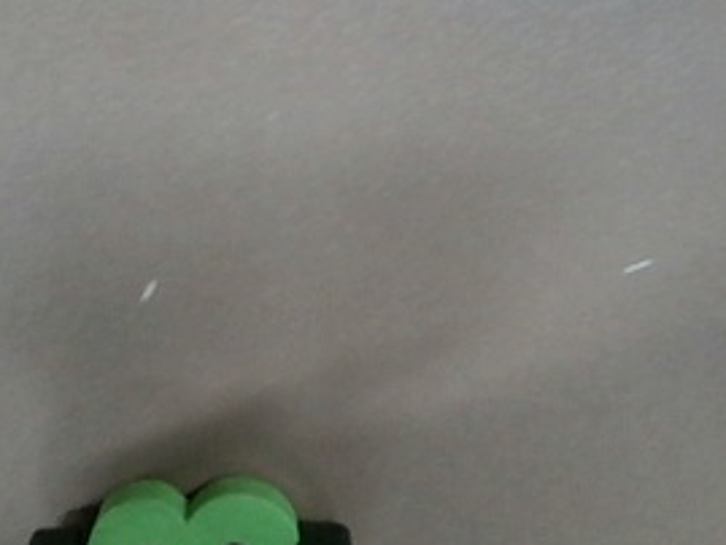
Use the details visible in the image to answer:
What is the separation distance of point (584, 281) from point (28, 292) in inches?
3.21

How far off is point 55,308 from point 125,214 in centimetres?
1.8

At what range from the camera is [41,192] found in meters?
0.15

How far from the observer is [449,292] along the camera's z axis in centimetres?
15.5

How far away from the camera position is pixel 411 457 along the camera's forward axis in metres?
0.16

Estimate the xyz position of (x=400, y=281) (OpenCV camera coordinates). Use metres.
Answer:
(0.005, 0.001, 0.154)

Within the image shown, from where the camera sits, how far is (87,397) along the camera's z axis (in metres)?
0.16

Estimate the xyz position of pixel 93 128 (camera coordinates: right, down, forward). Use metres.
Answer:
(-0.039, -0.021, 0.147)

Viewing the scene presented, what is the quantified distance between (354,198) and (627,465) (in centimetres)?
5.7

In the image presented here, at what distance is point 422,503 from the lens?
16.1cm

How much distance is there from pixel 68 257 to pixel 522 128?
0.07 metres

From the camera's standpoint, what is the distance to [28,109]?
0.15 metres

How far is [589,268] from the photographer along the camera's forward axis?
0.508 feet

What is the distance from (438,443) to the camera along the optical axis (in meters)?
0.16

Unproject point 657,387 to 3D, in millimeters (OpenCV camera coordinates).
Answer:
(43, 16, 159)

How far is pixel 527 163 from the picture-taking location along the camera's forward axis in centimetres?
15.1

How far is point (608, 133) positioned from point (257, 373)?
61 mm
